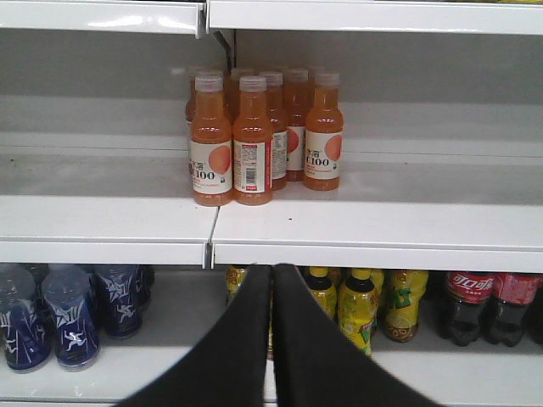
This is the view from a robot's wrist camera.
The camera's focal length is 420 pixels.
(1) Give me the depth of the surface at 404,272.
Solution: ~75.4 centimetres
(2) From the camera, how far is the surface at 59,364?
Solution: ~73.9 centimetres
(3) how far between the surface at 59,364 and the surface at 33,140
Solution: ~44.4 centimetres
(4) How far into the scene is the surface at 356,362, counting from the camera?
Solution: ~7.1 centimetres
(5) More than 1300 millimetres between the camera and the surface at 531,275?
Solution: No
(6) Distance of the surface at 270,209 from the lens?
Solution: ~66.3 centimetres
